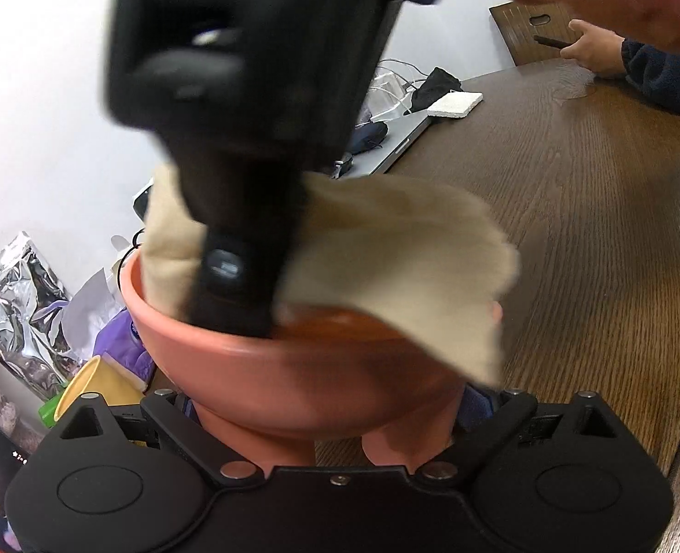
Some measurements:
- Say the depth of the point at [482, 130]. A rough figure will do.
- 40 centimetres
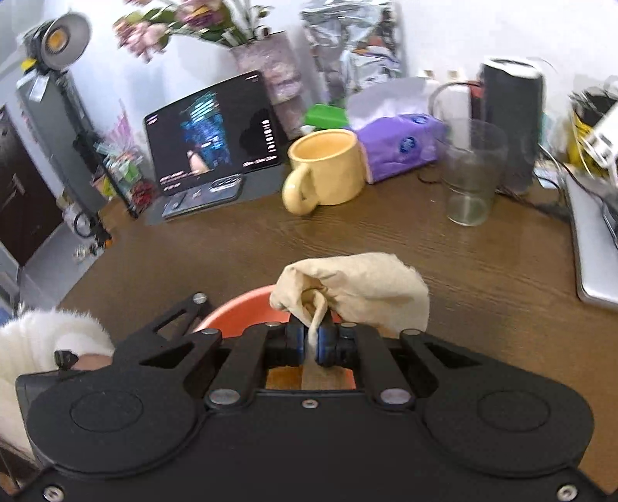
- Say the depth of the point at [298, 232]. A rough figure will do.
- 38 centimetres
